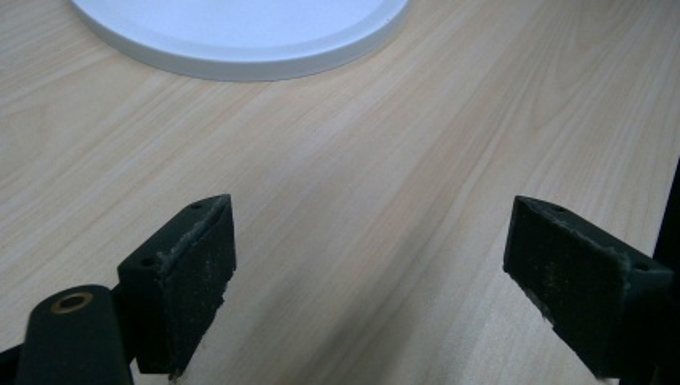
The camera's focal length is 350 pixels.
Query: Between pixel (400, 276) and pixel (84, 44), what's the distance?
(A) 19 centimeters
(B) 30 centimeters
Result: A
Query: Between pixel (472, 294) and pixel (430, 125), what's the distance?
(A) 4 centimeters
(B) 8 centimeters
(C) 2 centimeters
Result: B
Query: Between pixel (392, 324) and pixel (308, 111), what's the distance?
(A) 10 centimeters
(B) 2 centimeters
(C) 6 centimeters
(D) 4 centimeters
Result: A
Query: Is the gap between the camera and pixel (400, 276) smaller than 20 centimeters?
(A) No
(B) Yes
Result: B
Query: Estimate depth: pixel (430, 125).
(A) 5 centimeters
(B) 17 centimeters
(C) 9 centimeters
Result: B
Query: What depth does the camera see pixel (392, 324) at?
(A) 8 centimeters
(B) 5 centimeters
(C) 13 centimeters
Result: C
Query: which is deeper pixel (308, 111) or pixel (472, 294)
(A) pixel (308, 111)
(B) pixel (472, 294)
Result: A
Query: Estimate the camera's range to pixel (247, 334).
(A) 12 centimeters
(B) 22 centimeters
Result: A
